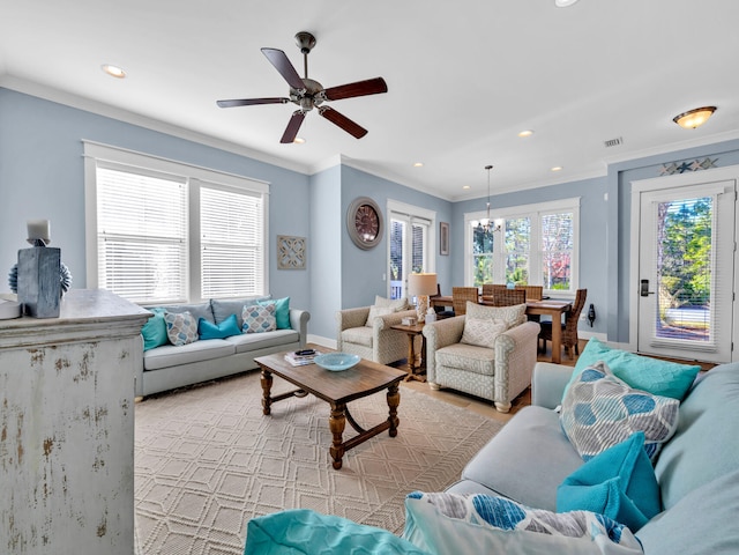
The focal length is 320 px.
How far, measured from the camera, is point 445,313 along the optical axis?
486 centimetres

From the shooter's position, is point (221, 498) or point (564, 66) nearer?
point (221, 498)

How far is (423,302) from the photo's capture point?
12.5ft

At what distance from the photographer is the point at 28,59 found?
256cm

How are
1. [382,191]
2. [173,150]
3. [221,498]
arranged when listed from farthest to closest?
[382,191] > [173,150] > [221,498]

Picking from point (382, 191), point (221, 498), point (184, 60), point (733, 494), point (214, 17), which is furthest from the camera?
point (382, 191)

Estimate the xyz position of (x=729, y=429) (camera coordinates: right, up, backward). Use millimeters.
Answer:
(918, -387, -810)

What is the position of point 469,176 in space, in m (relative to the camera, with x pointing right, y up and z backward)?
(1.77, 1.80, -5.64)

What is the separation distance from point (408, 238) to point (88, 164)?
4633 millimetres

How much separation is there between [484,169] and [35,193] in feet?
18.3

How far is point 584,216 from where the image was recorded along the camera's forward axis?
5.46 metres

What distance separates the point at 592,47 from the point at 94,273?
4883 millimetres

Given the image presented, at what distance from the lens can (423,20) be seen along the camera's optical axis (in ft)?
7.00

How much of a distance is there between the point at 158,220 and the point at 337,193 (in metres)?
2.31

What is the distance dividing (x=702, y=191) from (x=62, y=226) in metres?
7.25

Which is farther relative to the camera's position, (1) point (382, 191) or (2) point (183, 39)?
(1) point (382, 191)

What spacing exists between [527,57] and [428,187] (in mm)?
3892

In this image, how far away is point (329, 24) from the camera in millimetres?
2164

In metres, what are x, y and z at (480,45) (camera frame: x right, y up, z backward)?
(0.83, 1.73, -2.38)

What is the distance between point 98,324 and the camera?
2.57ft

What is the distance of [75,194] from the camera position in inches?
124

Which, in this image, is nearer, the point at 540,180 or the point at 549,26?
the point at 549,26

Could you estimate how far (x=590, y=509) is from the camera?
790 mm
